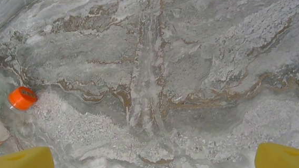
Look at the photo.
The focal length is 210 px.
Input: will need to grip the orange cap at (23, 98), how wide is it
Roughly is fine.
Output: About 33 mm
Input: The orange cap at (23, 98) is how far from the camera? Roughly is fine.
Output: About 276 mm
